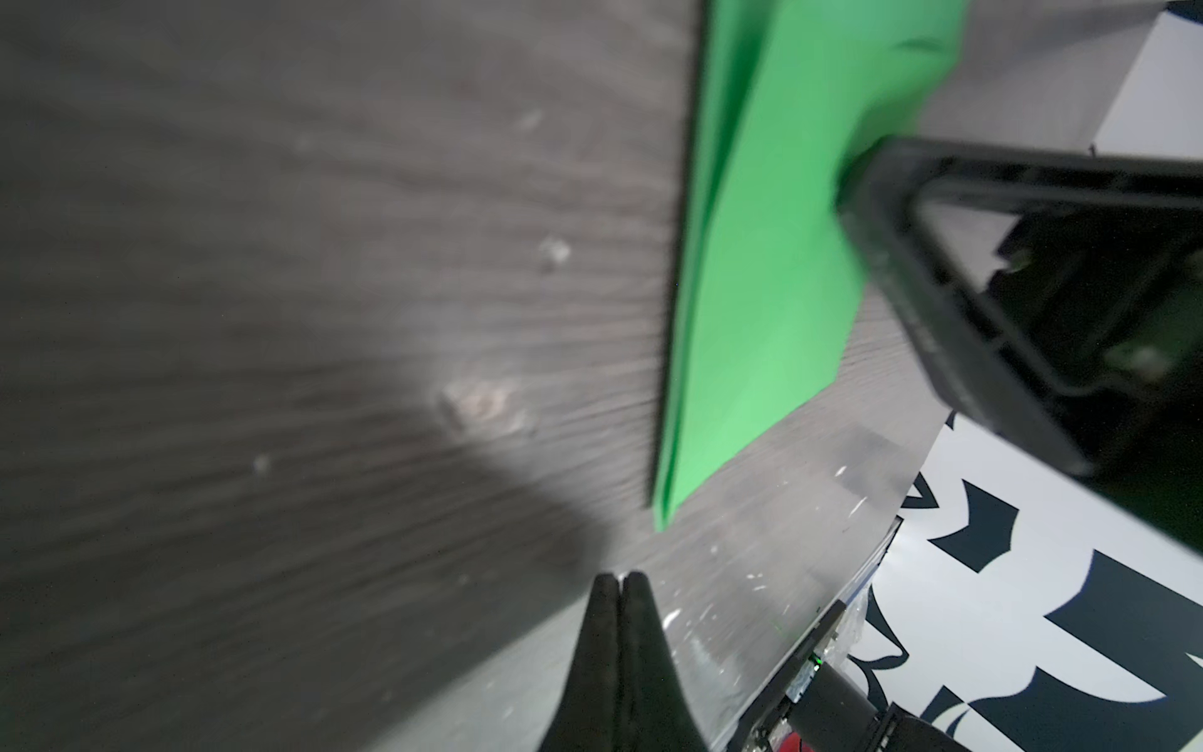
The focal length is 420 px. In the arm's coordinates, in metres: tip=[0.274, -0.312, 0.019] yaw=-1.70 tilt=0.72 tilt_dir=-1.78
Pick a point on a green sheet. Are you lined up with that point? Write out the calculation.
Green sheet: pixel (821, 74)
Spot straight below the gripper: (592, 581)
Gap right in the image ~ 0.046 m
Gap up in the image ~ 0.096 m
Image right, in the arm's axes = (cos(yaw), sin(yaw)) = (cos(-1.70), sin(-1.70)) = (-0.129, -0.992)
Image up, in the arm's axes = (-sin(yaw), cos(yaw)) = (0.992, -0.129)
Move = gap right * image right + gap up * image up = 0.046 * (-0.129, -0.992) + 0.096 * (0.992, -0.129) = (0.089, -0.058) m
Goal = tip + move = (0.274, -0.312) + (0.089, -0.058) = (0.363, -0.370) m
Distance to move = sqrt(0.089**2 + (-0.058)**2) = 0.106 m
Lined up (within 0.02 m)? 0.106 >= 0.02, so no
